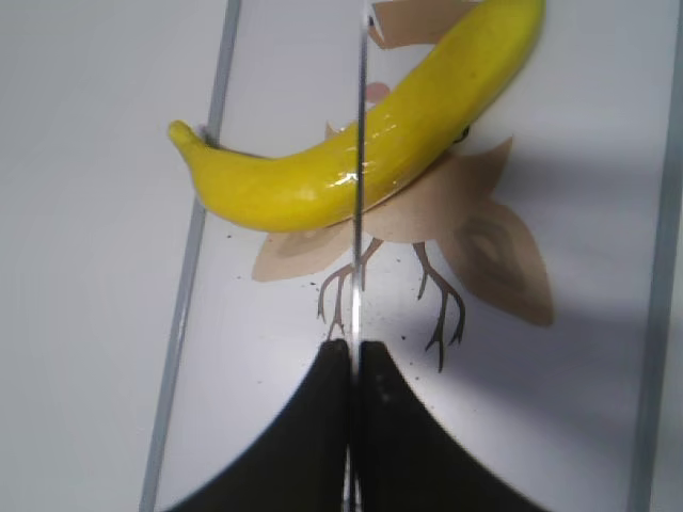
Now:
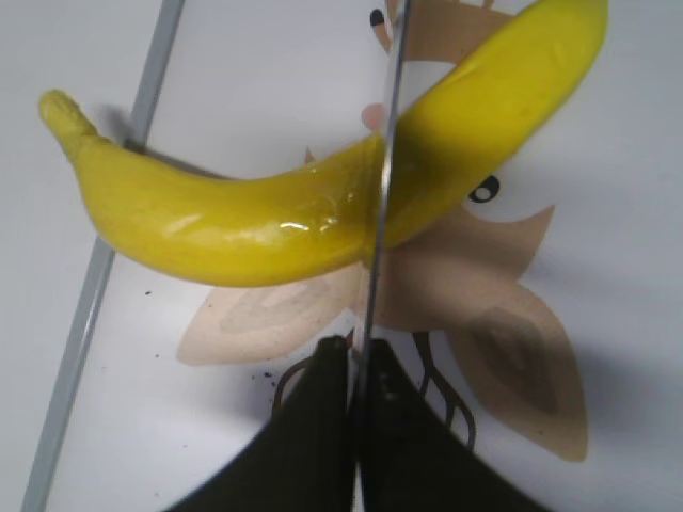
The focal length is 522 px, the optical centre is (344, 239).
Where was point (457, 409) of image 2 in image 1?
[449, 295]
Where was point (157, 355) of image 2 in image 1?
[241, 276]
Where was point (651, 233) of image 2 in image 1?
[592, 147]
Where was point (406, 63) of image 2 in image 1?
[391, 50]
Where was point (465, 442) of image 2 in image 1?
[457, 319]
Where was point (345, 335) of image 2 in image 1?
[364, 250]
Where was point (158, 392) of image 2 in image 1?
[244, 300]
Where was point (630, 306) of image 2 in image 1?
[579, 205]
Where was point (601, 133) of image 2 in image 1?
[544, 77]
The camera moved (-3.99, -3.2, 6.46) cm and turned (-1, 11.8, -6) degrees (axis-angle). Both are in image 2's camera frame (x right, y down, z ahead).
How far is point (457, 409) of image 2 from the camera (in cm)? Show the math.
Match in image 1: (449, 295)
Lens distortion: small
Without the rotation = (449, 295) rotated by (1, -11.8, 6) degrees = (334, 290)
Parallax in x = 334 - 457 = -123 px
Pixels from centre = 334 - 344 = -10 px
Depth = (focal length × move right - pixels from centre × move ahead) / parallax = (522 × (-3.99) - (-10) × 6.46) / (-123) = (-2082.78 - (-64.6)) / (-123) = -2018.18 / (-123) = 16.4 cm
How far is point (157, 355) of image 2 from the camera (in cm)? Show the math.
Match in image 1: (241, 276)
Lens distortion: small
Without the rotation = (241, 276) rotated by (1, -11.8, 6) degrees = (120, 251)
Parallax in y = 251 - 355 = -104 px
Pixels from centre = 251 - 239 = 12 px
Depth = (focal length × move down - pixels from centre × move ahead) / parallax = (522 × (-3.2) - 12 × 6.46) / (-104) = (-1670.4 - 77.52) / (-104) = -1747.92 / (-104) = 16.8 cm
